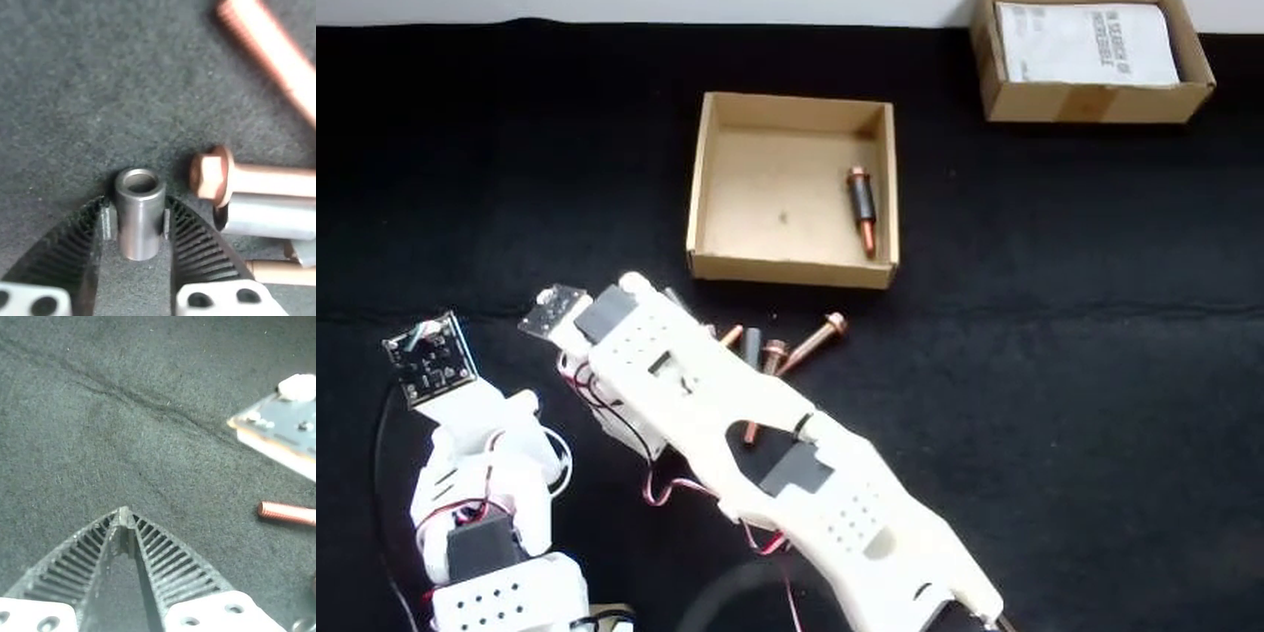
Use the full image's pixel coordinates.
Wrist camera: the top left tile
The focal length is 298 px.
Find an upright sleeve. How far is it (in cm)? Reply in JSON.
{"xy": [138, 220], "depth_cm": 11.2}
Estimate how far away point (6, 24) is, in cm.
9.2
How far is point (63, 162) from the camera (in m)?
0.121
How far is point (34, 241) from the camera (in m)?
0.149
